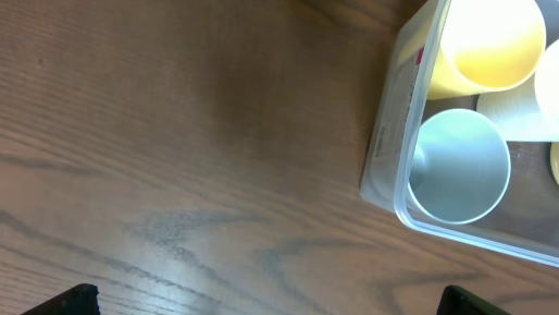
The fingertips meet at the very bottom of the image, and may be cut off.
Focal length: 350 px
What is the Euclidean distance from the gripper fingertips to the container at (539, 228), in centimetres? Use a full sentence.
Measured from the fingertips, the container at (539, 228) is 35.8 centimetres away.
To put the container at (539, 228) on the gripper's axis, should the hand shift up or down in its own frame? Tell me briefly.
The gripper should go down.
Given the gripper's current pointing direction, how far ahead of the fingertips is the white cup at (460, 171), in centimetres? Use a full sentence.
The forward offset of the white cup at (460, 171) from the gripper's fingertips along the gripper's pointing direction is 17.8 centimetres.
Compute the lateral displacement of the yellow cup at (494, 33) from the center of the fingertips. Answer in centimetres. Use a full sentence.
The off-center distance of the yellow cup at (494, 33) from the gripper centerline is 16.8 centimetres to the right.
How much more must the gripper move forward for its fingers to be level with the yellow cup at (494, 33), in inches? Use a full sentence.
Looking down the gripper's axis, the fingertips are behind the yellow cup at (494, 33) by 8.1 inches.
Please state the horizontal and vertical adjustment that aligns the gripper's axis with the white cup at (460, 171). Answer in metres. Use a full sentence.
Move the gripper 0.154 metres to the right and 0.043 metres down.
